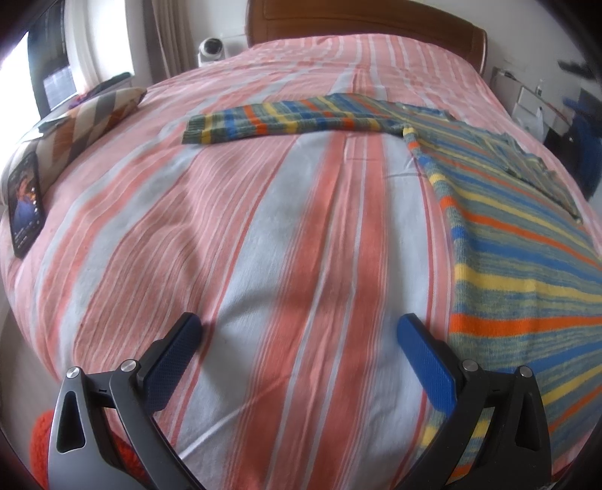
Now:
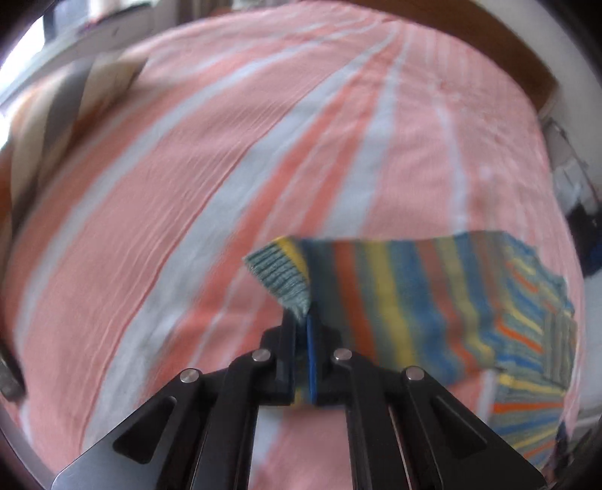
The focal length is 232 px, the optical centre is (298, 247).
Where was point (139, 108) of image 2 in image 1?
[150, 110]
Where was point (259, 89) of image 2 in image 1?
[214, 89]
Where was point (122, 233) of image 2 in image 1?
[146, 132]
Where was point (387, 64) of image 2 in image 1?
[310, 65]
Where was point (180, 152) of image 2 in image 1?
[175, 111]
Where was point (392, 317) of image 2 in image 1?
[276, 116]
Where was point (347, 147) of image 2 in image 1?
[258, 91]
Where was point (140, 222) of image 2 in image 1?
[155, 128]
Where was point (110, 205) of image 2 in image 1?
[140, 130]
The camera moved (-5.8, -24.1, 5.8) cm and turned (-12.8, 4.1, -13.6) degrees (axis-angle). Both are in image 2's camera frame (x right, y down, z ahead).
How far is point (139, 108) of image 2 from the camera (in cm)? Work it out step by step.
Same point in image 1: (150, 110)
Lens distortion: too large to triangulate
Estimated depth: about 17.2 cm
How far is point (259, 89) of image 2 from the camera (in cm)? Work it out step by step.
Same point in image 1: (214, 89)
Lens distortion: too large to triangulate
Estimated depth: about 20.7 cm
